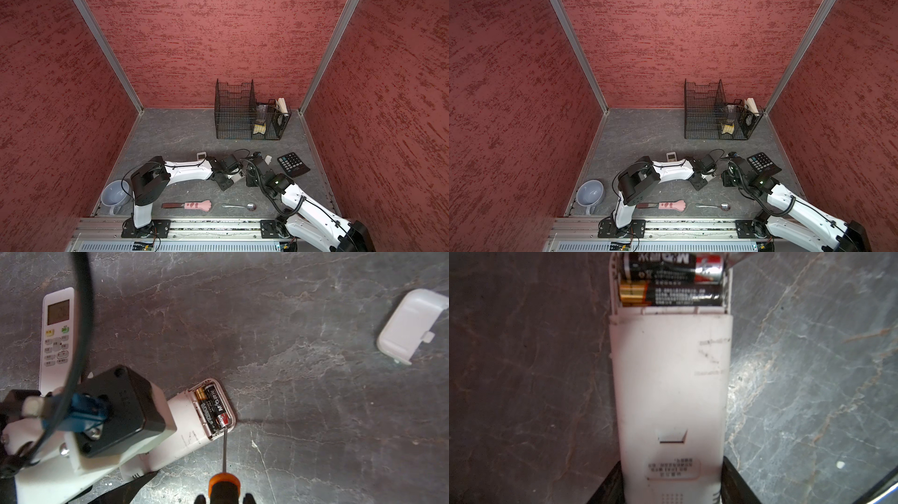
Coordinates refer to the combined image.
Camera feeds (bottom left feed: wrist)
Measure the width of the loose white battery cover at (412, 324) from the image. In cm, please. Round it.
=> approx. 4 cm
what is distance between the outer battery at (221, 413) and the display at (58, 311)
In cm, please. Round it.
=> approx. 25 cm
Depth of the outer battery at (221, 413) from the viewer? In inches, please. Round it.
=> approx. 7 in
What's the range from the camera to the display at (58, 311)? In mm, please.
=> approx. 244 mm
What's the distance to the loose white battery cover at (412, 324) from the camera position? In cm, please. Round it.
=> approx. 15 cm
